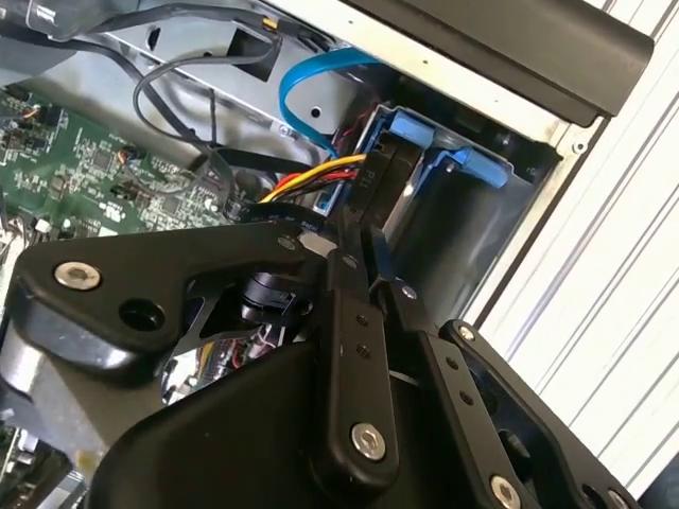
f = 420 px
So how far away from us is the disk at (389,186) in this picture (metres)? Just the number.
0.17
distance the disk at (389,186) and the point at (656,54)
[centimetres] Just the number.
27
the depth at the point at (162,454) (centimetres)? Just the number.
5
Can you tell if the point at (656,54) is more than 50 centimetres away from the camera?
no
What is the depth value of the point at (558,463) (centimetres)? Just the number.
8
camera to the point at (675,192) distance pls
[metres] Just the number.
0.32
